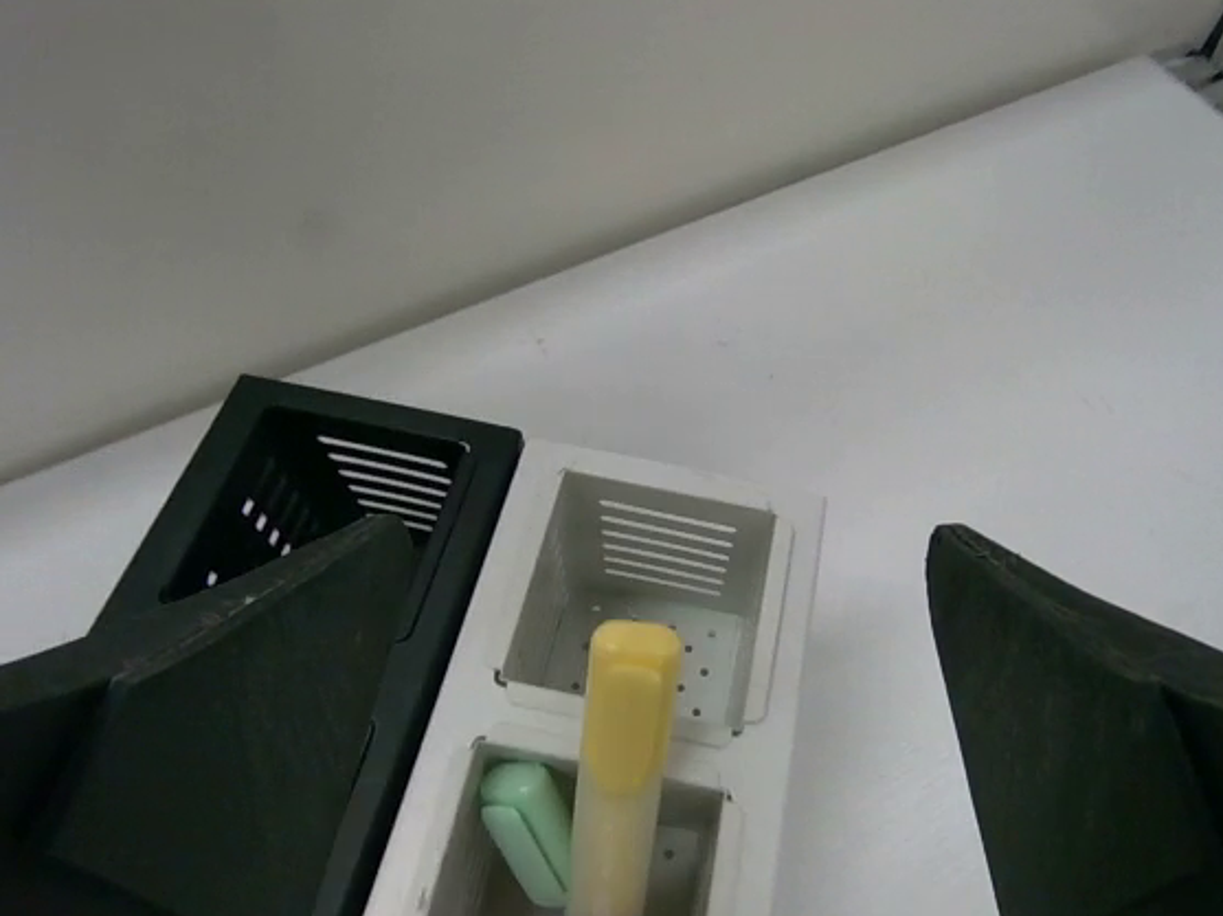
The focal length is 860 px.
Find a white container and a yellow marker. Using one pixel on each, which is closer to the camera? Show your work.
White container: pixel (602, 537), depth ≈ 32.6 cm
Yellow marker: pixel (637, 657), depth ≈ 21.4 cm
Compare the depths: 21.4 < 32.6
Closer to the camera: yellow marker
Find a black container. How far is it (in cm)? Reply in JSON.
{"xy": [295, 460], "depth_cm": 32.4}
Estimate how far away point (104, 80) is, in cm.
30.5
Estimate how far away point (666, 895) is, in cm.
32.3
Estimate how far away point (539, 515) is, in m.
0.283
